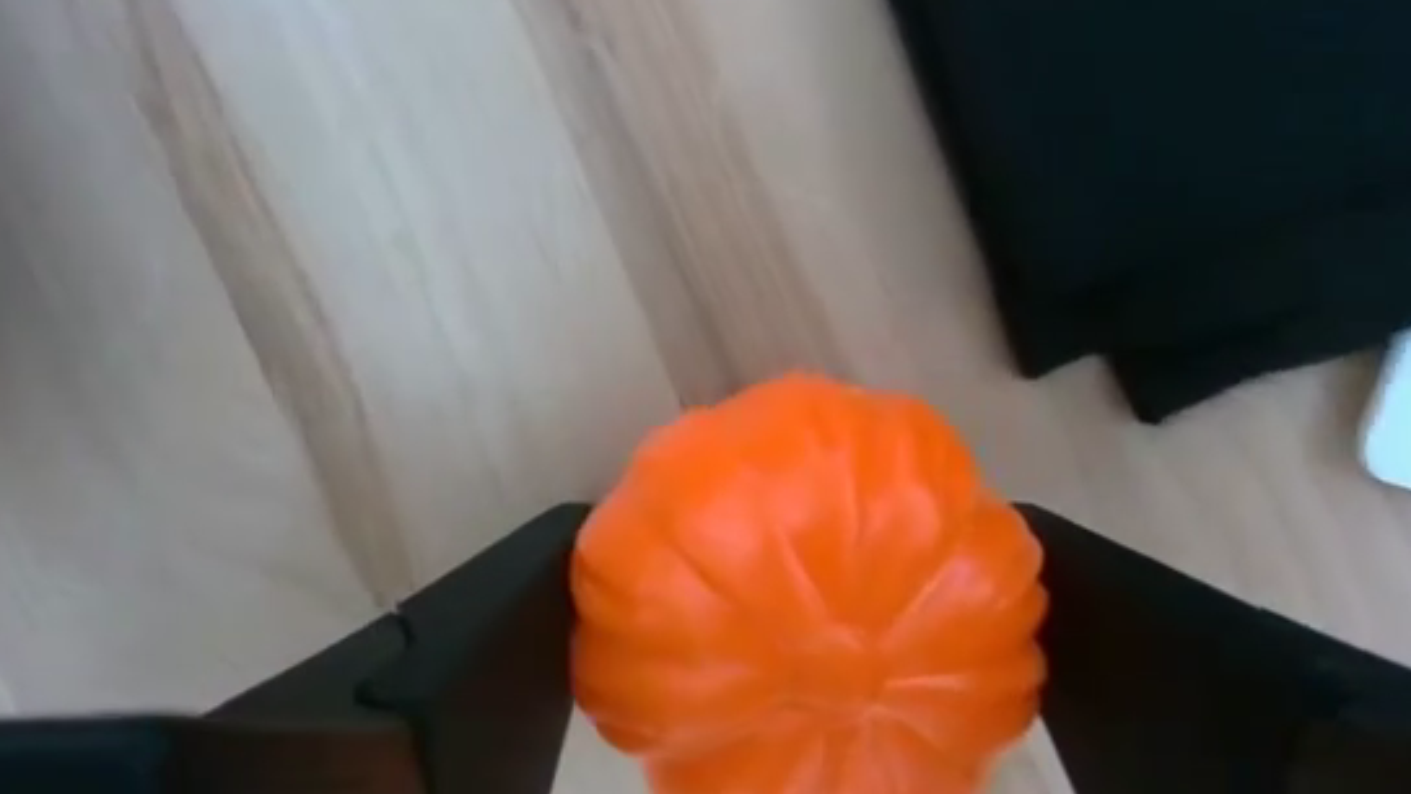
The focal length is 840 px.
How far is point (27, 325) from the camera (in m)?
0.096
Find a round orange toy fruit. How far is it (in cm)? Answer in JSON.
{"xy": [810, 662], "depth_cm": 7.6}
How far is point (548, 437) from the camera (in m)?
0.102
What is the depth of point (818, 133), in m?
0.101
